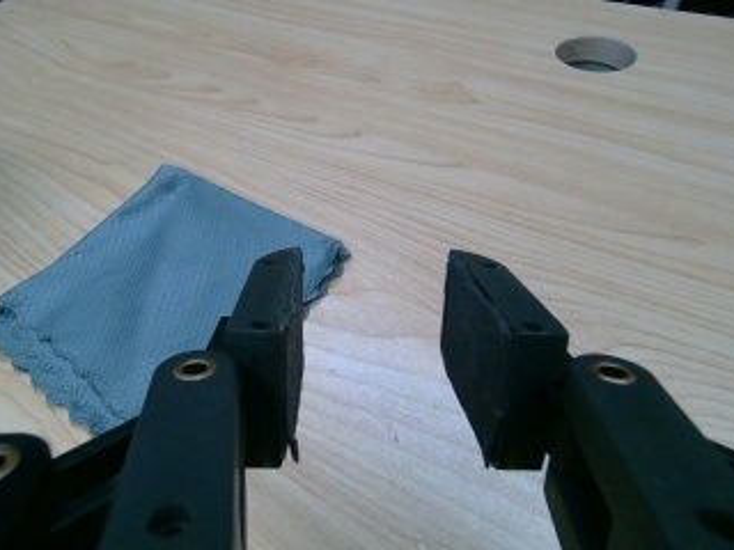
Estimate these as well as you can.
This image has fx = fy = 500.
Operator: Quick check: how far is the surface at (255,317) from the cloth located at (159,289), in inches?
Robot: I'd say 6.5 in.
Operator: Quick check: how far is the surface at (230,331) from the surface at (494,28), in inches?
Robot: I'd say 14.7 in.
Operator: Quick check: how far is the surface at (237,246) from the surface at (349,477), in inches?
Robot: I'd say 4.9 in.
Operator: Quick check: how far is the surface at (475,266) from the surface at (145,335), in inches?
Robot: I'd say 6.6 in.
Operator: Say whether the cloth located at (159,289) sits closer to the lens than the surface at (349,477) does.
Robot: No.
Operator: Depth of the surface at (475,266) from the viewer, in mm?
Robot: 86 mm.
